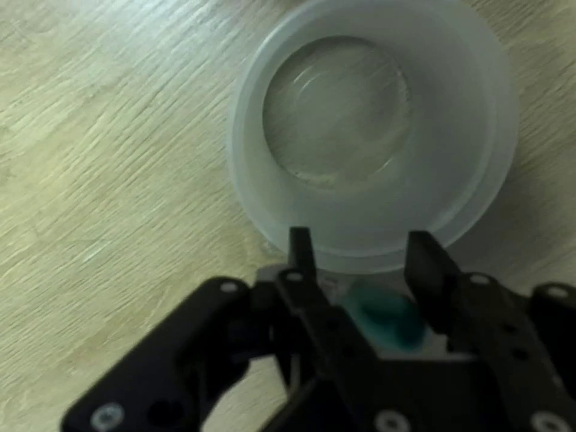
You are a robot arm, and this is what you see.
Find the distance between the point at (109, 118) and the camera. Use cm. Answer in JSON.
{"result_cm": 23.9}
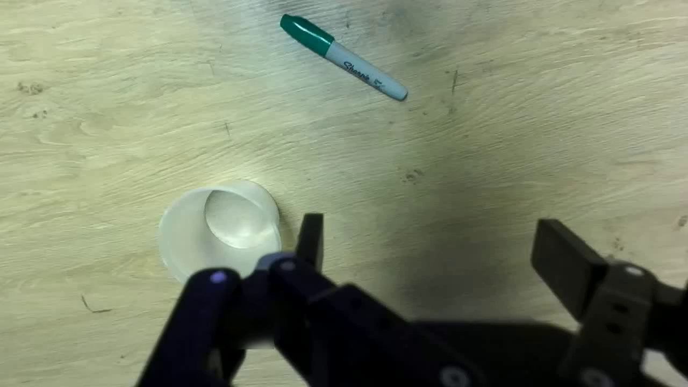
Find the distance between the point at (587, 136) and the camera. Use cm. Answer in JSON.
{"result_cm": 41.1}
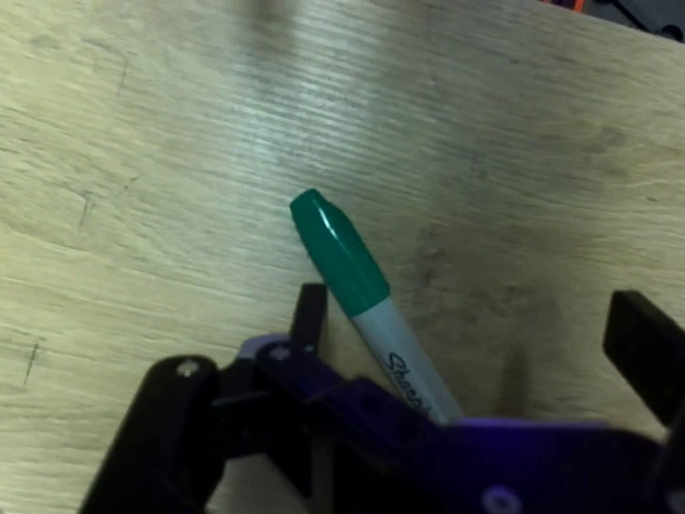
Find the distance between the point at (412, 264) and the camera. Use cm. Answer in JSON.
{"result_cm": 22.1}
